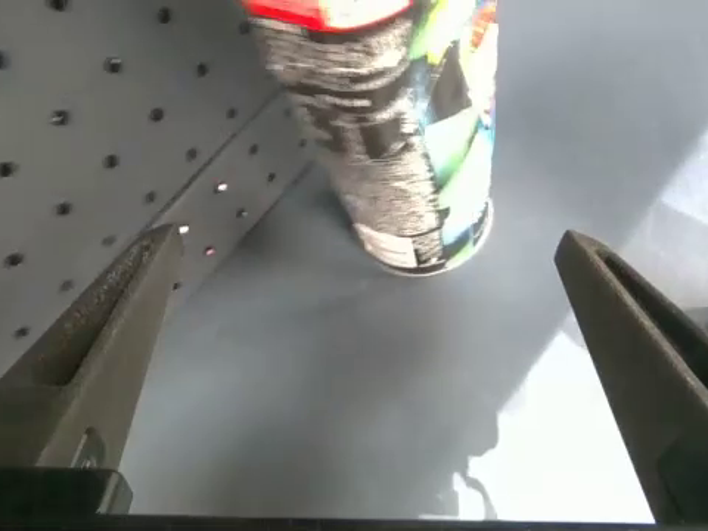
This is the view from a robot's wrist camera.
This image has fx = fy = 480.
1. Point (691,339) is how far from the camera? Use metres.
About 0.091 metres from the camera.
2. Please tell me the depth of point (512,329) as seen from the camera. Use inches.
Roughly 8.5 inches from the viewpoint.
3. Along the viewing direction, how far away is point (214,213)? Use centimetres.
It's about 22.7 centimetres away.
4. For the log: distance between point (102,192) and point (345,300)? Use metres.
Straight line: 0.116 metres.
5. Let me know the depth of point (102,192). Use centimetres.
It's about 17.6 centimetres away.
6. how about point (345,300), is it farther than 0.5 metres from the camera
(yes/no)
no
